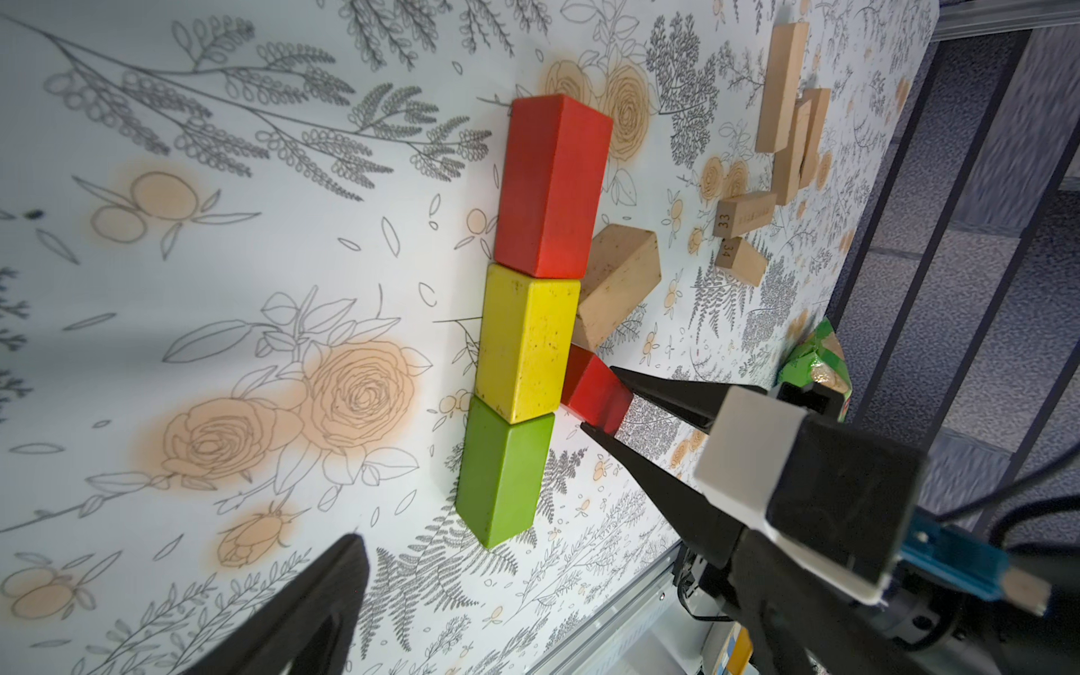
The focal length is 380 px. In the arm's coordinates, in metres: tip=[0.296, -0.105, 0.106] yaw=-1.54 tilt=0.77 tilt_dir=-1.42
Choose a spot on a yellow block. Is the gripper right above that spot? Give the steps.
Yellow block: pixel (526, 329)
Where the gripper would land: (394, 404)
Error right in the image ≈ 0.044 m
Error up in the image ≈ 0.028 m
Image right, in the arm's axes = (cos(yaw), sin(yaw)) = (cos(-1.54), sin(-1.54)) = (0.031, -1.000)
Image up, in the arm's axes = (-sin(yaw), cos(yaw)) = (1.000, 0.031)
Move = error right × image right + error up × image up = 0.044 × (0.031, -1.000) + 0.028 × (1.000, 0.031) = (0.029, -0.043) m
New position = tip + move = (0.296, -0.105) + (0.029, -0.043) = (0.325, -0.148) m
Length of the move = √(0.029² + (-0.043)²) = 0.052 m
Lined up (within 0.02 m)? 0.052 ≥ 0.02, so no
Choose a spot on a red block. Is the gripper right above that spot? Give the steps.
Red block: pixel (560, 134)
Where the gripper would land: (394, 404)
Error right in the image ≈ 0.058 m
Error up in the image ≈ 0.093 m
Image right, in the arm's axes = (cos(yaw), sin(yaw)) = (cos(-1.54), sin(-1.54)) = (0.031, -1.000)
Image up, in the arm's axes = (-sin(yaw), cos(yaw)) = (1.000, 0.031)
Move = error right × image right + error up × image up = 0.058 × (0.031, -1.000) + 0.093 × (1.000, 0.031) = (0.095, -0.055) m
New position = tip + move = (0.296, -0.105) + (0.095, -0.055) = (0.391, -0.160) m
Length of the move = √(0.095² + (-0.055)²) = 0.110 m
Lined up (within 0.02 m)? 0.110 ≥ 0.02, so no
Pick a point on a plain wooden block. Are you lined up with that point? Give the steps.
Plain wooden block: pixel (620, 279)
Where the gripper would land: (394, 404)
Error right in the image ≈ 0.101 m
Error up in the image ≈ 0.037 m
Image right, in the arm's axes = (cos(yaw), sin(yaw)) = (cos(-1.54), sin(-1.54)) = (0.031, -1.000)
Image up, in the arm's axes = (-sin(yaw), cos(yaw)) = (1.000, 0.031)
Move = error right × image right + error up × image up = 0.101 × (0.031, -1.000) + 0.037 × (1.000, 0.031) = (0.040, -0.100) m
New position = tip + move = (0.296, -0.105) + (0.040, -0.100) = (0.336, -0.205) m
Length of the move = √(0.040² + (-0.100)²) = 0.108 m
Lined up (within 0.02 m)? 0.108 ≥ 0.02, so no
